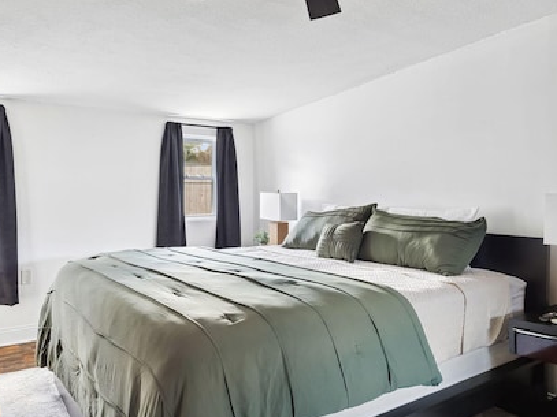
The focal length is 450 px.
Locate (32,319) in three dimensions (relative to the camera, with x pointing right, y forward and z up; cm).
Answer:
(-238, 426, -107)

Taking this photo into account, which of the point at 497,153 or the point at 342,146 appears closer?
the point at 497,153

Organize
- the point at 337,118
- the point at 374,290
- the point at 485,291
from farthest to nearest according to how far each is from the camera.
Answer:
the point at 337,118, the point at 485,291, the point at 374,290

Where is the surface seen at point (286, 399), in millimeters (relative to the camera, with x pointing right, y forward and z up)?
(28, 1569, -666)

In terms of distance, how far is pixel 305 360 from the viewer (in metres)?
1.64

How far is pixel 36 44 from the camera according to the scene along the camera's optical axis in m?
2.79

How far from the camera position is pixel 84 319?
2.17 m

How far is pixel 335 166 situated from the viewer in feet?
14.2

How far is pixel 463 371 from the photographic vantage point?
91.0 inches

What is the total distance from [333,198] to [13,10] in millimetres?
2969

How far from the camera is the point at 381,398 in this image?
1961 mm

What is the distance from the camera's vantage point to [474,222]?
2765 mm

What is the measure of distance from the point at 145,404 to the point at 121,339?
376 mm

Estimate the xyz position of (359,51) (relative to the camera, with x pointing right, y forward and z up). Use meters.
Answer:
(0.56, 3.12, 1.10)

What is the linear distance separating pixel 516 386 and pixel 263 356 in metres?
1.78

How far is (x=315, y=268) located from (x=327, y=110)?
2126 mm

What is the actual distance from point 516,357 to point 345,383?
4.64 feet

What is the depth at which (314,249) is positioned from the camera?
3.60m

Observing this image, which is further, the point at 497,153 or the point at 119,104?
the point at 119,104

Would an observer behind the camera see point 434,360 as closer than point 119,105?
Yes

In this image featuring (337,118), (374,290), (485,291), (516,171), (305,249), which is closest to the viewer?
(374,290)

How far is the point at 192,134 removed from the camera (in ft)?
17.3

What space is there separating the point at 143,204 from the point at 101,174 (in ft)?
1.78
